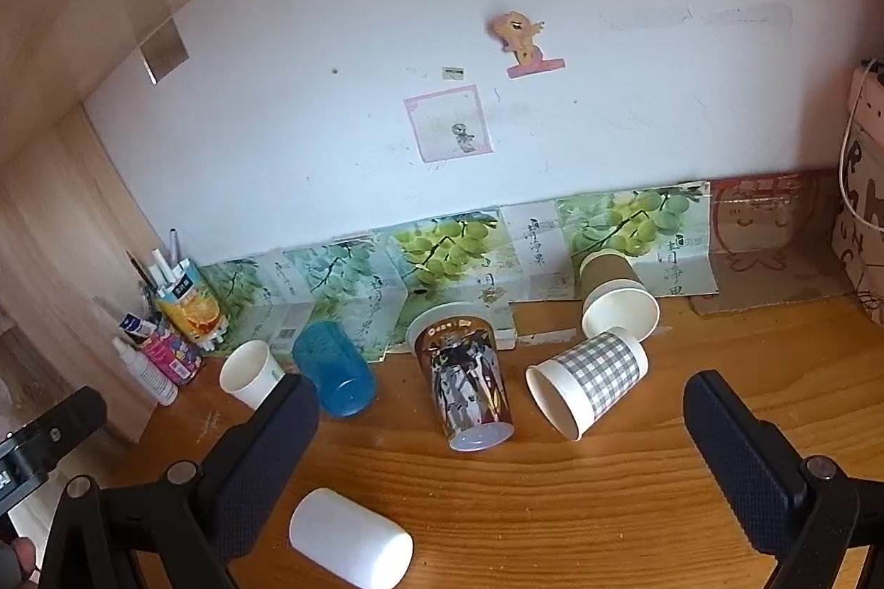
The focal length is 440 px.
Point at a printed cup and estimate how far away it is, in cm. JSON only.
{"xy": [616, 299], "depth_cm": 37.6}
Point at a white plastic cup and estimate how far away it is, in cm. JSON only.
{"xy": [344, 536], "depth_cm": 26.3}
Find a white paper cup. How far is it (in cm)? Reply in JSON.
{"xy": [249, 373], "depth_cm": 41.2}
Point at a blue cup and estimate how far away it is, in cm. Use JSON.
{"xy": [324, 354], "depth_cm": 42.2}
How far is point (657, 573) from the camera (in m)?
0.234
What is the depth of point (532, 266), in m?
0.499
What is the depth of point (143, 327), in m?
0.452
